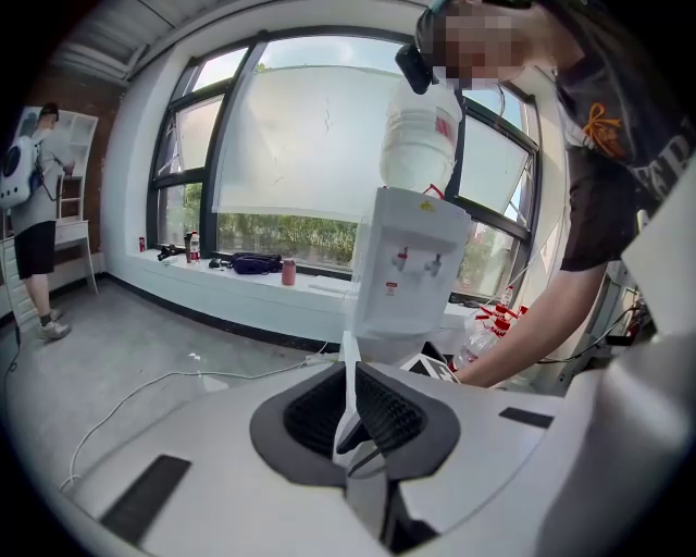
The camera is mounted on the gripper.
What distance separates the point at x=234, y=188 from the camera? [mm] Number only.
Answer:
979
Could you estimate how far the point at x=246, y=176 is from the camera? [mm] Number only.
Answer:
955
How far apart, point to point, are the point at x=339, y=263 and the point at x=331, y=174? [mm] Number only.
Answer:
606
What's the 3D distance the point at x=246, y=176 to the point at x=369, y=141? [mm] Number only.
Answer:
894
